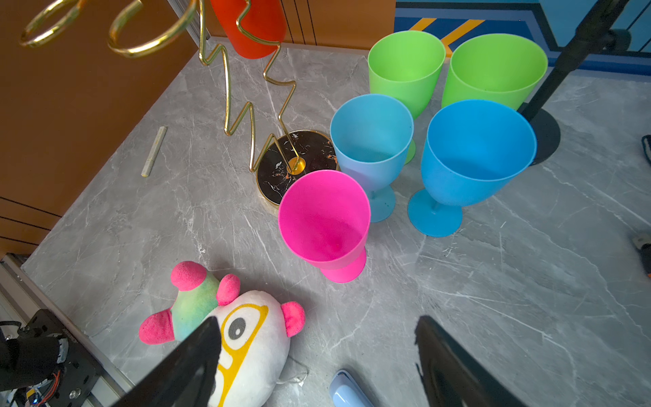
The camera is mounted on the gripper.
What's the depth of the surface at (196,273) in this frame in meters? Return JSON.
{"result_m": 0.319}

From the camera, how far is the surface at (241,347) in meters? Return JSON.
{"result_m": 0.255}

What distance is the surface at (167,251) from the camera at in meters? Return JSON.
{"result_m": 0.421}

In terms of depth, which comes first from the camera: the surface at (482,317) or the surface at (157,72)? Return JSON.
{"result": "surface at (482,317)"}

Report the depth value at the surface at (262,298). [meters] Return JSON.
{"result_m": 0.294}

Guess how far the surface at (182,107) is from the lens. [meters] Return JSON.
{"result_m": 0.592}

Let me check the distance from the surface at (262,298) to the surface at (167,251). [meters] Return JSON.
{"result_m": 0.244}

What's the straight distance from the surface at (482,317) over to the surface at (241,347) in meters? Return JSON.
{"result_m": 0.291}

